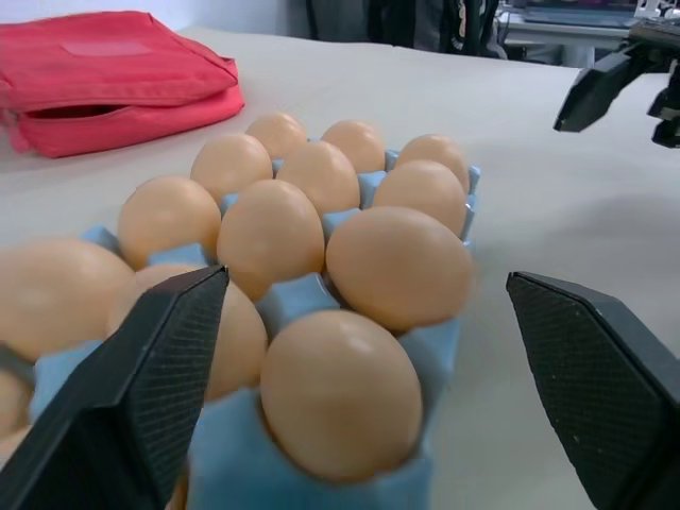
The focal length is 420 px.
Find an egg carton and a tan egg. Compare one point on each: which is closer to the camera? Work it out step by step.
Egg carton: at (239, 470), depth: about 8.9 cm
Tan egg: at (397, 265), depth: about 12.8 cm
Comparison: 8.9 < 12.8
Closer: egg carton
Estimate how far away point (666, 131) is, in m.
0.209
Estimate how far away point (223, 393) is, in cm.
10.1
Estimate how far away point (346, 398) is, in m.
0.093
